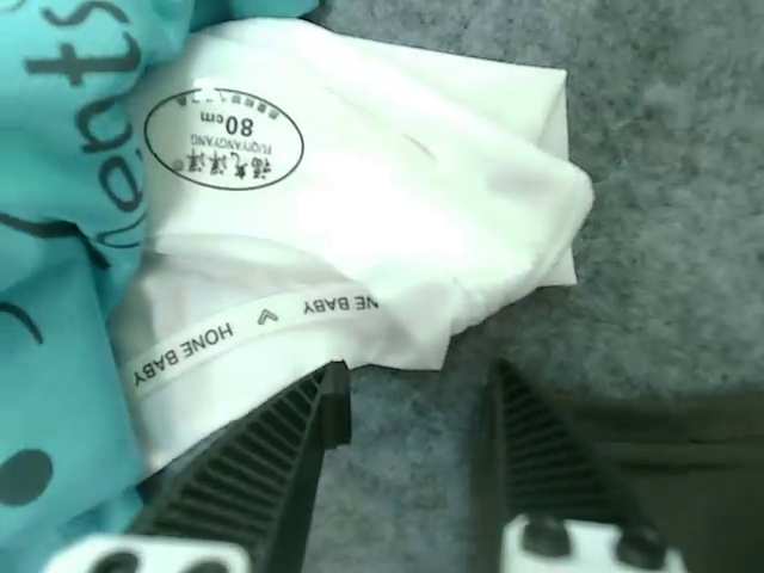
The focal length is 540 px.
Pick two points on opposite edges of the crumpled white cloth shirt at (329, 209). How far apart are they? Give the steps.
True size ~ 11.0 cm
Opposite edges: (143, 260), (566, 146)
Size in the image = sqrt((566 - 143)**2 + (260 - 146)**2) = 438 px
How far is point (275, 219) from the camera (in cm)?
12.1
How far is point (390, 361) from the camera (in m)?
0.138
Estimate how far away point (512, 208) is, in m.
0.118
